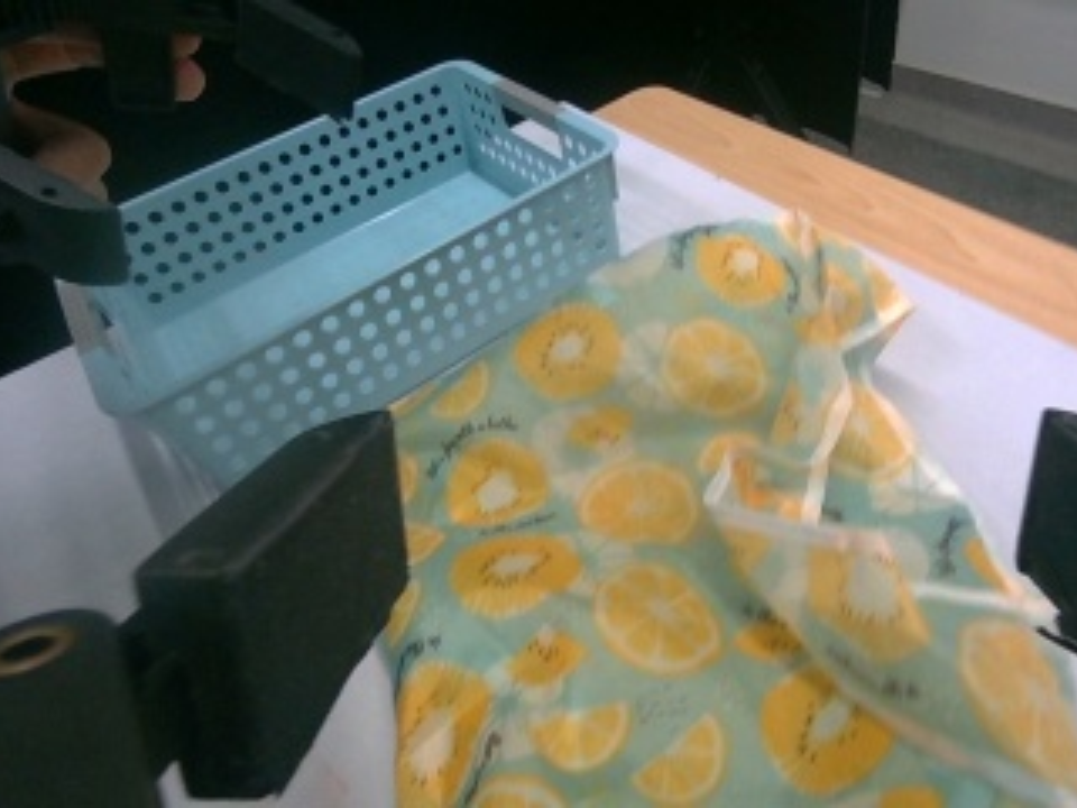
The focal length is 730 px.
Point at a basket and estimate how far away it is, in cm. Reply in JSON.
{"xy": [341, 257], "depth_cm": 52.2}
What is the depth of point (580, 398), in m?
0.33
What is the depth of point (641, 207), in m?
0.52
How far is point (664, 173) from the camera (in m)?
0.54
